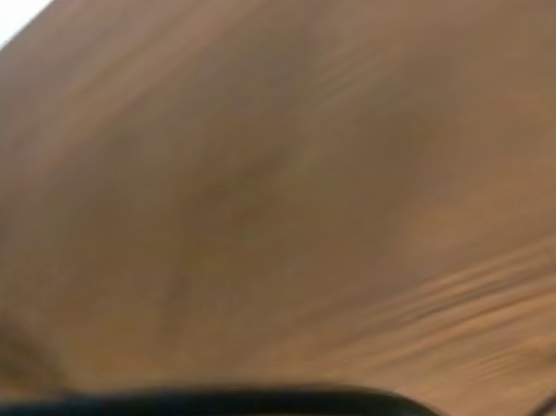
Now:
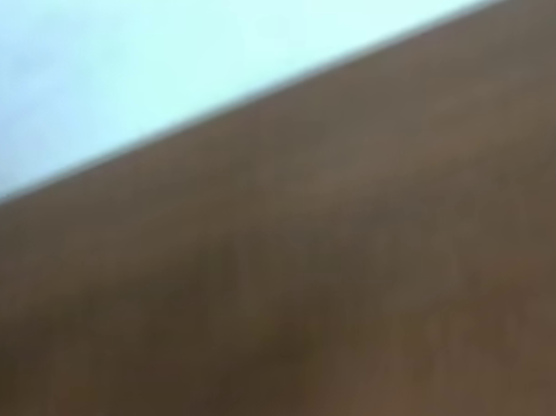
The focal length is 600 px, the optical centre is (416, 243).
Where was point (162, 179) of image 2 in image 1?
[95, 27]
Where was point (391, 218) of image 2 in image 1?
[331, 0]
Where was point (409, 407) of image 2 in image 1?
[389, 194]
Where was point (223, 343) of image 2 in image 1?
[198, 178]
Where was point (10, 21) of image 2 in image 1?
out of view
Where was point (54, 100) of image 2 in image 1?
out of view
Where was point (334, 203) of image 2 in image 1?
[269, 1]
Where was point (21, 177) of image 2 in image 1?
out of view
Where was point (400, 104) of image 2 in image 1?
out of view
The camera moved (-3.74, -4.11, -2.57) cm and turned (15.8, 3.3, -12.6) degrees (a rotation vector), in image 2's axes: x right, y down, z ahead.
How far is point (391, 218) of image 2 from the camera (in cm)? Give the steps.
Same point in image 1: (331, 0)
Lens distortion: small
Corrected for the turn = (331, 0) rotated by (-15.8, -3.3, 12.6) degrees = (337, 160)
Parallax in y = 160 − 218 = -58 px
Pixels from centre = 160 − 243 = -83 px
Depth = (focal length × move down − pixels from centre × move ahead) ÷ parallax = (600 × (-4.11) − (-83) × (-2.57)) ÷ (-58) = (-2466 − 213.31) ÷ (-58) = -2679.31 ÷ (-58) = 46.2 cm
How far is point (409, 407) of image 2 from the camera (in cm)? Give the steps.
Same point in image 1: (389, 194)
Lens distortion: small
Corrected for the turn = (389, 194) rotated by (-15.8, -3.3, 12.6) degrees = (347, 351)
Parallax in x = 347 − 409 = -62 px
Pixels from centre = 347 − 416 = -69 px
Depth = (focal length × move right − pixels from centre × move ahead) ÷ parallax = (600 × (-3.74) − (-69) × (-2.57)) ÷ (-62) = (-2244 − 177.33) ÷ (-62) = -2421.33 ÷ (-62) = 39.1 cm
